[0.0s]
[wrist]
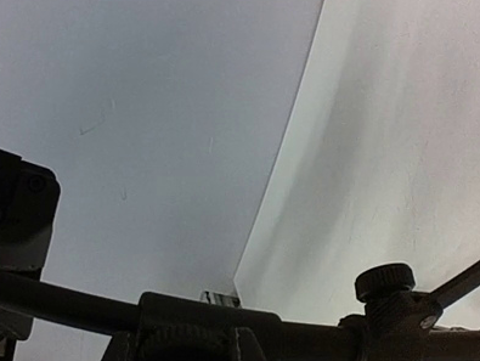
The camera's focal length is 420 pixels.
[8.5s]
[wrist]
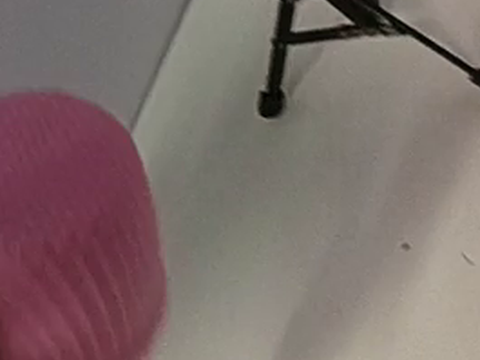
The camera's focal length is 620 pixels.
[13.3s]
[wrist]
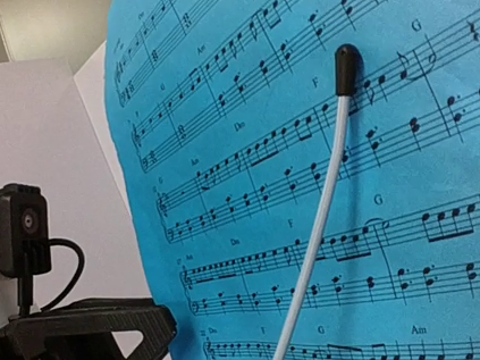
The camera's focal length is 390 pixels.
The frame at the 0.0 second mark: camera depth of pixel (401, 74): 0.283 m
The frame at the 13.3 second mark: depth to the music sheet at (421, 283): 0.090 m
